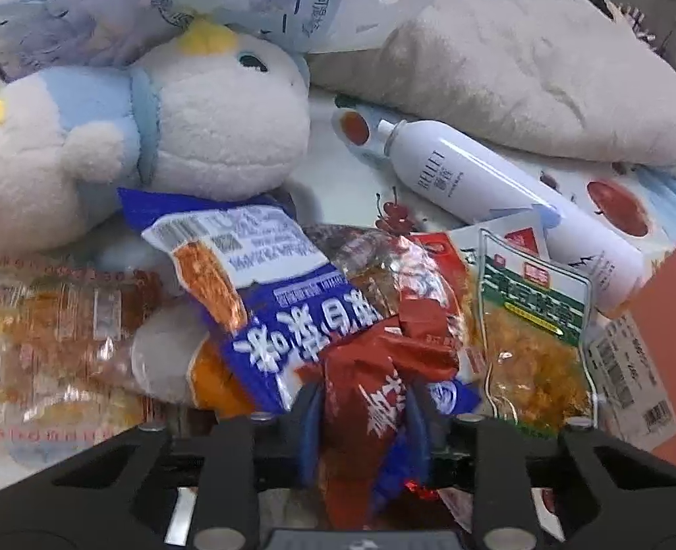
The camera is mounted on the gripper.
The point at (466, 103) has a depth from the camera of 429 millimetres.
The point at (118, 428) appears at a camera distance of 206 millimetres.
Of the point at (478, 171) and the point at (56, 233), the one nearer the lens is the point at (56, 233).
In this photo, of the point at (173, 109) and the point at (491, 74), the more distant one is the point at (491, 74).
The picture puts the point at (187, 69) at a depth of 245 millimetres.
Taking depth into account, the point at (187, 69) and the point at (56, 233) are 111 millimetres apart.
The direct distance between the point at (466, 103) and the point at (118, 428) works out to 390 millimetres.
